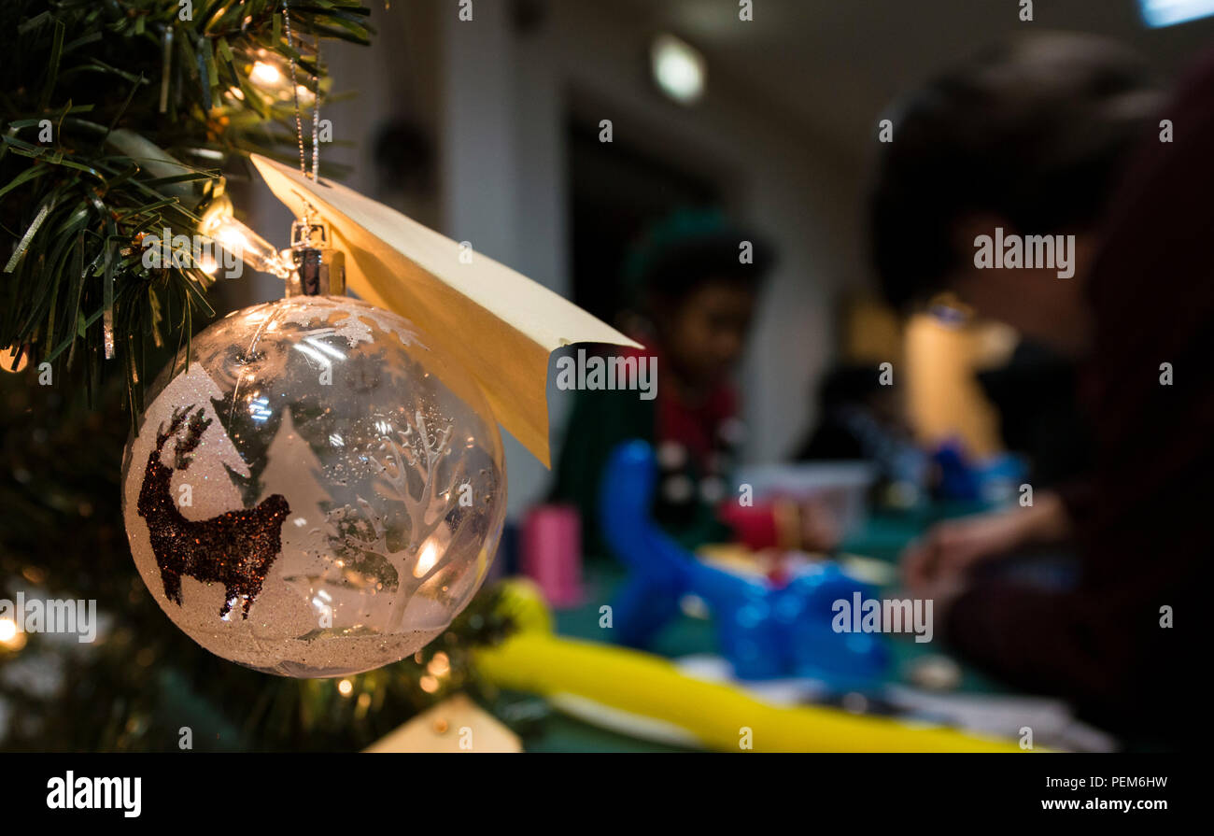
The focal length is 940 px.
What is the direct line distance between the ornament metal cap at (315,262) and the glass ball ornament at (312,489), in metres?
That's roughly 0.053 m.
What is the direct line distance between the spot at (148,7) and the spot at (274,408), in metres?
That's roughly 0.100 m.
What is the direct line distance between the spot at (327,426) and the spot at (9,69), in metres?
That's roughly 0.119 m.
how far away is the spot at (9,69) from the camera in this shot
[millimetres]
It's roughly 218 mm from the lens.
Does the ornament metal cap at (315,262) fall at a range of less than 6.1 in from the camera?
No.
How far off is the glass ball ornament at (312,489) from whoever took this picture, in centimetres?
That's 18.9 cm.
